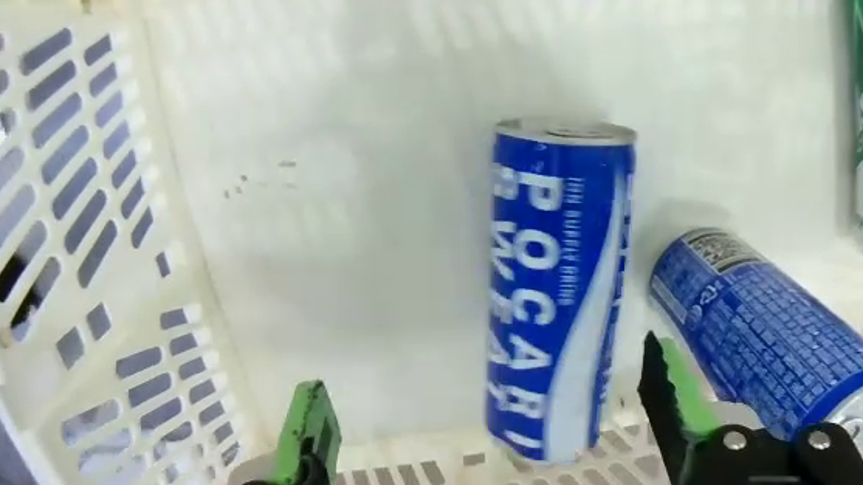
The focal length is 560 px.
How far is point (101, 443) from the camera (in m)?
0.146
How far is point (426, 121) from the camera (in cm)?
22.2
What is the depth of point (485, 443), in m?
0.254
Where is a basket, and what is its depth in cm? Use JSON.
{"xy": [245, 62], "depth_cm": 21.2}
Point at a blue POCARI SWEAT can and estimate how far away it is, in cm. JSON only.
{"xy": [563, 177], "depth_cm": 17.6}
